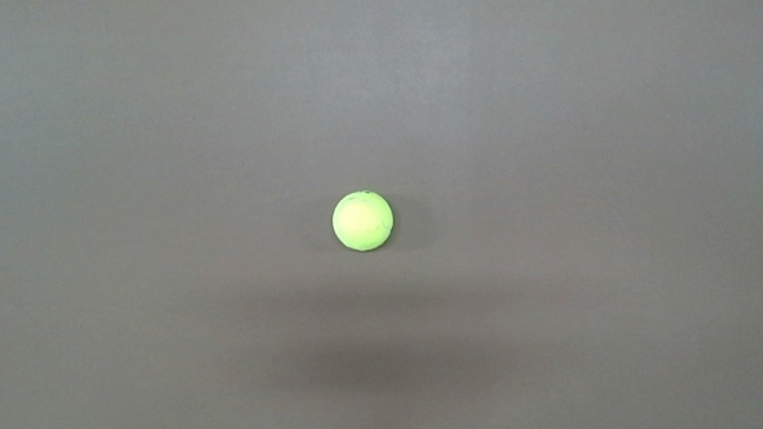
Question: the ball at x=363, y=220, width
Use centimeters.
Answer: ~6.7 centimeters.

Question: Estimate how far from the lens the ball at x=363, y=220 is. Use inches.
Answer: ~22.4 inches.

